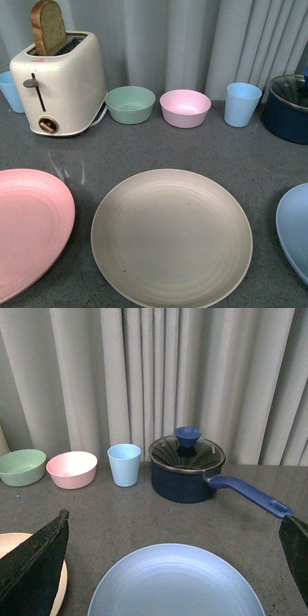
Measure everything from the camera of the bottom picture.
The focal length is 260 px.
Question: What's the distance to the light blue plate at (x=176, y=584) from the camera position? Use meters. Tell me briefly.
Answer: It's roughly 0.374 meters from the lens.

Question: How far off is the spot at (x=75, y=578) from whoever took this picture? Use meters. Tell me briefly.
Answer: Maybe 0.388 meters.

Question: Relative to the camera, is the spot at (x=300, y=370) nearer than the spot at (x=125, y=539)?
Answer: Nope

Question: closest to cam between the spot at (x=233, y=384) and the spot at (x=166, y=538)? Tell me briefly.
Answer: Going with the spot at (x=166, y=538).

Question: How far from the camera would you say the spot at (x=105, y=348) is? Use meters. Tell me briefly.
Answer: Around 0.560 meters.

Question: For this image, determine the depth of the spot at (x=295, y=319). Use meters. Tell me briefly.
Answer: It's roughly 0.535 meters from the lens.

